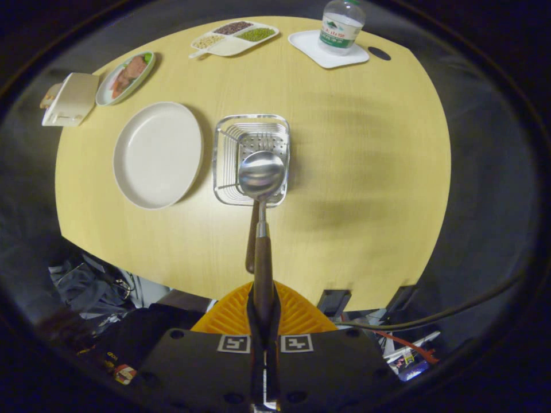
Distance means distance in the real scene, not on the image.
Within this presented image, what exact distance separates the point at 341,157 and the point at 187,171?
249 millimetres

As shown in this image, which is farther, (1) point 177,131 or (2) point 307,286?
(2) point 307,286

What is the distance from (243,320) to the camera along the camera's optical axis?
8.4 centimetres

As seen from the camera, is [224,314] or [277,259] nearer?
[224,314]

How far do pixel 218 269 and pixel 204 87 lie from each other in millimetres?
390

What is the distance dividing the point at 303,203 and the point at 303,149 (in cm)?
9.6

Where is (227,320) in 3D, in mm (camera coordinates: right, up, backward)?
(-25, -71, -81)

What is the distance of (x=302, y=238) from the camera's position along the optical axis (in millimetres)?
298

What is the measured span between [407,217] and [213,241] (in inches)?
13.84

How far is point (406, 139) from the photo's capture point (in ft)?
0.830

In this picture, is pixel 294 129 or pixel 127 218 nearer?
pixel 294 129

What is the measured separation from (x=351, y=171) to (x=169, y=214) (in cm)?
32.4

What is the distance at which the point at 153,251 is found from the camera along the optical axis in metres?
0.318

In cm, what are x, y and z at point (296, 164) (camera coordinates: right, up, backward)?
(3.2, 7.2, -27.7)

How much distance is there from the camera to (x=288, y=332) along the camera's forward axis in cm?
7.2

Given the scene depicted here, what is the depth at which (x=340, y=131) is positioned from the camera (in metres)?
0.262

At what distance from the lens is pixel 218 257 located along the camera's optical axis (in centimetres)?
31.4

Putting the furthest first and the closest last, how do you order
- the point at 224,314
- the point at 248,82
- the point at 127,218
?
the point at 127,218
the point at 248,82
the point at 224,314

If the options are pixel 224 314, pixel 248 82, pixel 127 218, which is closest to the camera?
pixel 224 314

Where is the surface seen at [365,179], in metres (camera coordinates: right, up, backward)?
(0.143, 0.050, -0.274)

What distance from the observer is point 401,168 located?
26.4cm

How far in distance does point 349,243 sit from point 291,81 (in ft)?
1.080

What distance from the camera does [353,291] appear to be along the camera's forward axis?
311 mm
